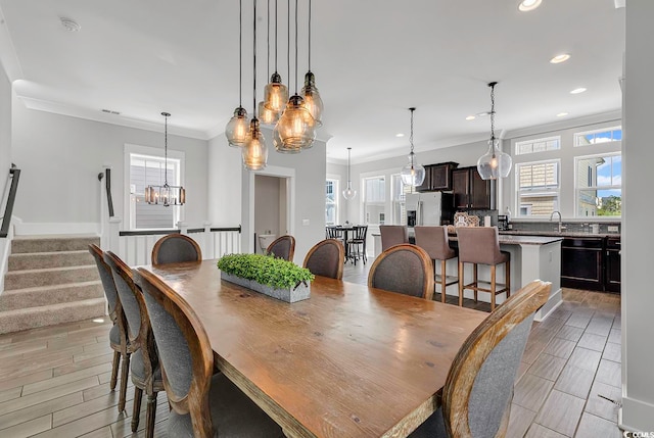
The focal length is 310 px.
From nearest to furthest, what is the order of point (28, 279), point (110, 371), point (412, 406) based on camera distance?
point (412, 406), point (110, 371), point (28, 279)

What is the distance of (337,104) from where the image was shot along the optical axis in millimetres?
4801

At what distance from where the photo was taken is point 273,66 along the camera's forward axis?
3578 mm

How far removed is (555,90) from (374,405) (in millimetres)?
5229

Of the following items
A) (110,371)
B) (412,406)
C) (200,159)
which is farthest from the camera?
(200,159)

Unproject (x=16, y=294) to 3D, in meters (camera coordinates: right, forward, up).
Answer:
(-3.37, 3.38, -0.82)

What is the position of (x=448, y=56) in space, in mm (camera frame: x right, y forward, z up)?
(1310, 3357, 1758)

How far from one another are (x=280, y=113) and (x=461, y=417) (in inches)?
83.6

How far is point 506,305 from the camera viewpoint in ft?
2.47

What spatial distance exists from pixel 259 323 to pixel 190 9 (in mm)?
2603

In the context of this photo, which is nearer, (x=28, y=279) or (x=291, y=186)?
(x=28, y=279)

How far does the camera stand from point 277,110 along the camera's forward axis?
7.49 ft

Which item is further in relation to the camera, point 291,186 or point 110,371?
point 291,186

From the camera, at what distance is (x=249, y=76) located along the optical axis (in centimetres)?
377

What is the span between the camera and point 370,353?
102 cm

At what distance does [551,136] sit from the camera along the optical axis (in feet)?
19.4

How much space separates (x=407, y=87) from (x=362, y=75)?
75 centimetres

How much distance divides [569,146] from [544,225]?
1.50 metres

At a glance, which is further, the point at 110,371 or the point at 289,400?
the point at 110,371

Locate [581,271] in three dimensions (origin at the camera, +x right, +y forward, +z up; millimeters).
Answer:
(4112, 5004, -841)

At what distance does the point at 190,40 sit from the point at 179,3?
538 mm

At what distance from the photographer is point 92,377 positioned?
233cm

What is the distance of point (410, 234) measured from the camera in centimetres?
484
